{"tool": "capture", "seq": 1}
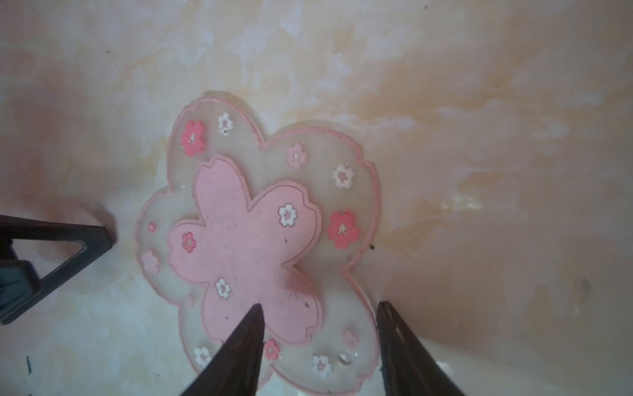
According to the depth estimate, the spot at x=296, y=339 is 0.11 m from the camera.
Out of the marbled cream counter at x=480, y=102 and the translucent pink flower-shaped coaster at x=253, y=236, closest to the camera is the marbled cream counter.
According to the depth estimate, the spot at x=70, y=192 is 0.16 m from the camera.
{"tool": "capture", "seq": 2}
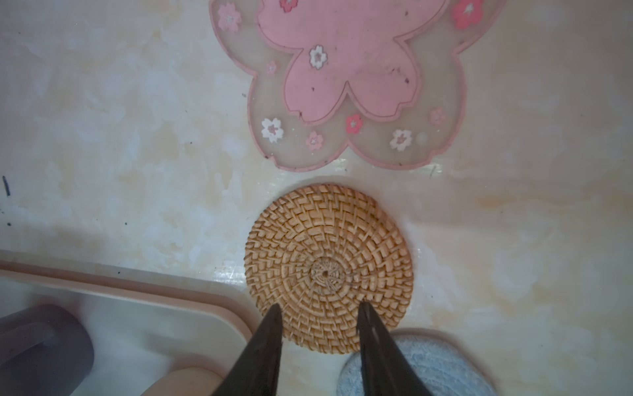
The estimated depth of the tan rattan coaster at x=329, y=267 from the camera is 0.14 m.
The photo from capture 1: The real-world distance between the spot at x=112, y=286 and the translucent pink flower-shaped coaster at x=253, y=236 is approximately 0.13 m.
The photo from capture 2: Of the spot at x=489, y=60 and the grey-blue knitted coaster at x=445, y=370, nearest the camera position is the spot at x=489, y=60.
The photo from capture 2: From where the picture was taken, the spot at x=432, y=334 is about 0.14 m away.
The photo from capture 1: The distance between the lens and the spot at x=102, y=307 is 0.16 m.
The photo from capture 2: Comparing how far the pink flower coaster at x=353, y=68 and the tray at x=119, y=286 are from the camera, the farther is the tray.
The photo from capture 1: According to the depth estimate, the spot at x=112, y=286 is 0.16 m from the camera.
